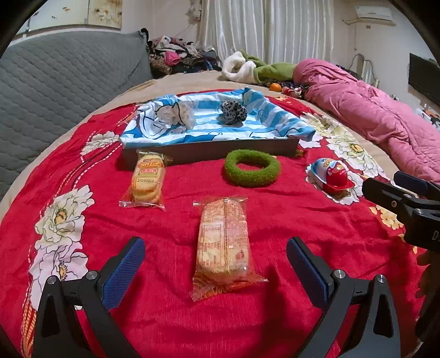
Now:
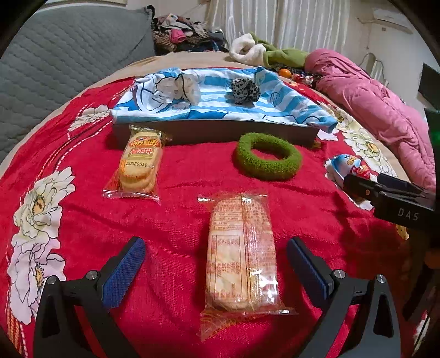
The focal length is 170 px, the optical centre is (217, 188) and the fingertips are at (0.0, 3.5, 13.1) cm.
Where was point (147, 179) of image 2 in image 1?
[154, 192]
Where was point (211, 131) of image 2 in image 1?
[204, 152]
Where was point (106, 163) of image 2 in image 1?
[120, 182]
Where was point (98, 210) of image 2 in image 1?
[116, 217]
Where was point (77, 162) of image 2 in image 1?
[93, 181]
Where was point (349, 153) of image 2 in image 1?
[330, 156]
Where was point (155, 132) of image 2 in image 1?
[158, 154]
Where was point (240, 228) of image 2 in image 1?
[222, 220]
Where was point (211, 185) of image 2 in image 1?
[204, 194]
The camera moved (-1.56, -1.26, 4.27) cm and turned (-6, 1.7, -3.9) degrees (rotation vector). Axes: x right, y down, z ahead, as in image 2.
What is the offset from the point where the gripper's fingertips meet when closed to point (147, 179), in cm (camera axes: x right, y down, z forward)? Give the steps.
Match in image 1: (154, 192)
Lens distortion: small
Corrected for the turn = (154, 192) rotated by (6, -1.7, 3.9) degrees = (148, 170)
Parallax in y = 170 - 179 = -9 px, too small to triangulate
Estimated depth ~ 14.8 cm
Right of the camera ~ -6.5 cm
Down from the camera ~ -0.8 cm
From the fingertips = (right, down, depth) - fingertips = (-6.5, -0.8, 14.8) - (0.0, 3.5, 13.1) = (-6.5, -4.3, 1.7) cm
Would the fingertips close on that exact spot? no
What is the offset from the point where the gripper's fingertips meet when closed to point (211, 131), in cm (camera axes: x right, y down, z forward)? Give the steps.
Match in image 1: (204, 152)
Lens distortion: small
Corrected for the turn = (204, 152) rotated by (6, -1.7, 3.9) degrees = (202, 132)
Parallax in x = 202 - 211 = -9 px, too small to triangulate
Estimated depth ~ 20.7 cm
Right of the camera ~ -0.7 cm
Down from the camera ~ -7.2 cm
From the fingertips = (right, down, depth) - fingertips = (-0.7, -7.2, 20.7) - (0.0, 3.5, 13.1) = (-0.7, -10.7, 7.6) cm
Would the fingertips close on that exact spot? no
